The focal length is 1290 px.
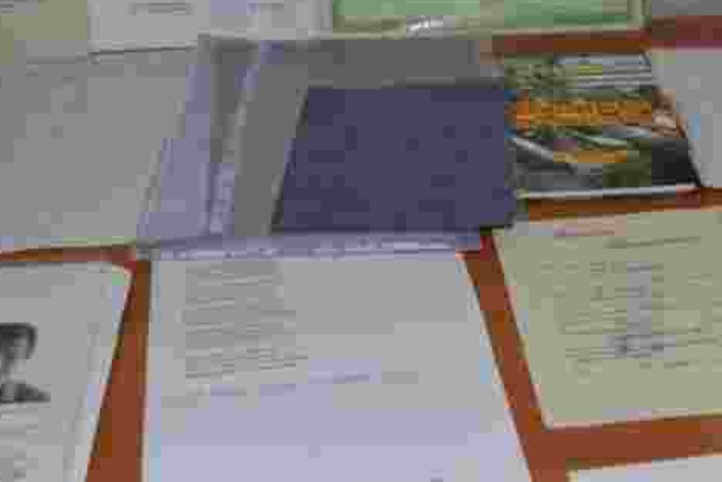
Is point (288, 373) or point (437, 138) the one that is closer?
point (288, 373)

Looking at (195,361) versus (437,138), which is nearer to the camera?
(195,361)

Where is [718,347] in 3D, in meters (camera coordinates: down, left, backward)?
(0.07, -0.23, -0.82)

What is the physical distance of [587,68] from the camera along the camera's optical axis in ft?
3.55

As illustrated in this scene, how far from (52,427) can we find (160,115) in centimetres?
35

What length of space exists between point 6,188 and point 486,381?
16.3 inches

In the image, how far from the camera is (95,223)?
0.95m

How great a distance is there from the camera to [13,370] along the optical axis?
824mm

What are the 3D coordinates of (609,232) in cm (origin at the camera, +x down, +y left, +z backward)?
(-1, -18, -92)

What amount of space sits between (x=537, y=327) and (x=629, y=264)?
0.31ft

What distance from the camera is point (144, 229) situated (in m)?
0.93

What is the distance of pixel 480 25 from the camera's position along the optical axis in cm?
115

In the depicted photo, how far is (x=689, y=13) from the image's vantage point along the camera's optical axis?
1.22m

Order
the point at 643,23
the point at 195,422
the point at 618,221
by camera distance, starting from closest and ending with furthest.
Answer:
the point at 195,422 → the point at 618,221 → the point at 643,23

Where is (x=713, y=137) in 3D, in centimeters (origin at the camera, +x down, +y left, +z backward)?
(-8, -28, -102)

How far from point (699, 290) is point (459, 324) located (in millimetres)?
166

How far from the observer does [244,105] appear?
3.42 feet

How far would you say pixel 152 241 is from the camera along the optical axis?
36.1 inches

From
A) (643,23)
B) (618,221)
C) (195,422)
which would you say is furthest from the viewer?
(643,23)

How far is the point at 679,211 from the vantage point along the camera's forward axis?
0.94 metres

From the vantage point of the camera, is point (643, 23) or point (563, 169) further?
point (643, 23)

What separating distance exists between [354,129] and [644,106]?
0.24 meters

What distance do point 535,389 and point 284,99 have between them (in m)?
0.36
